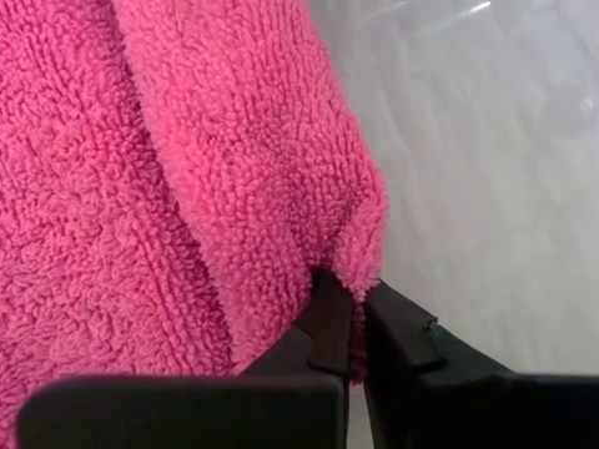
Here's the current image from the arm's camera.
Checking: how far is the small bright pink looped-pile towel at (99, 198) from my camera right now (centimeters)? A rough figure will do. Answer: 12 centimeters.
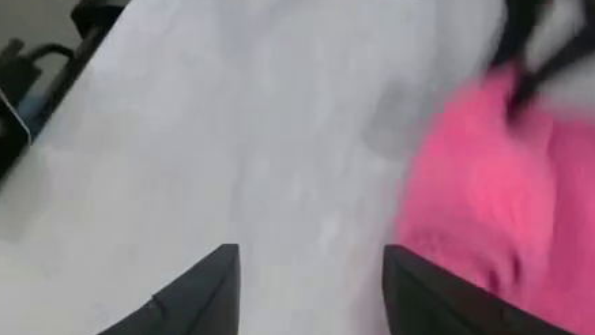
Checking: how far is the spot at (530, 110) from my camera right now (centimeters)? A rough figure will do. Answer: 24 centimeters.
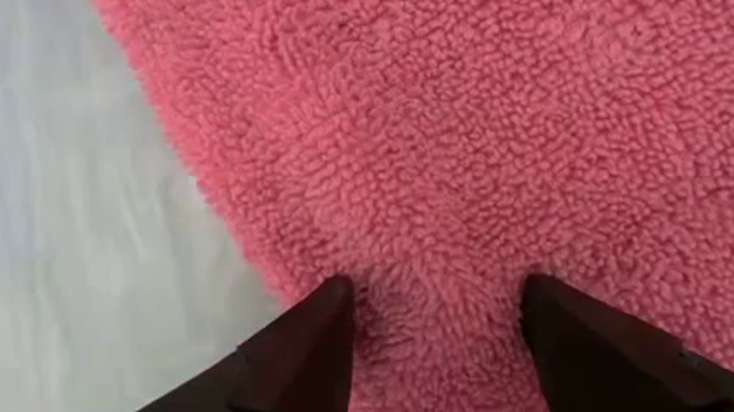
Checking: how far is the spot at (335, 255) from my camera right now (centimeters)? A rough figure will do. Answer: 11 centimeters.
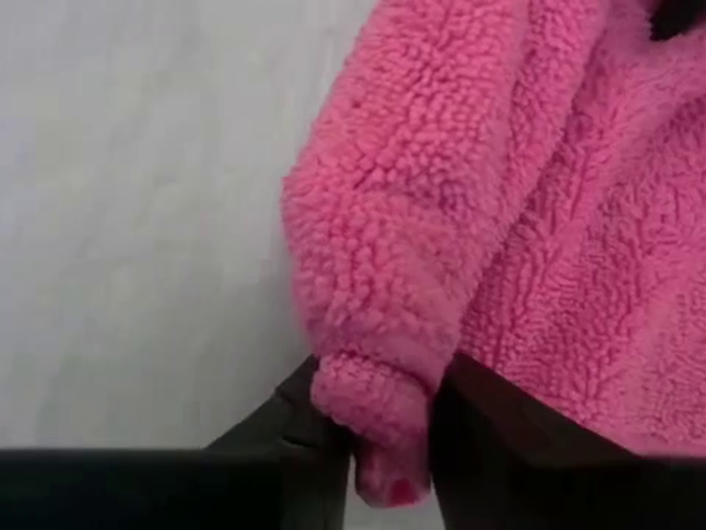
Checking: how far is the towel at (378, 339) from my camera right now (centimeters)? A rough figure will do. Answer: 8 centimeters.
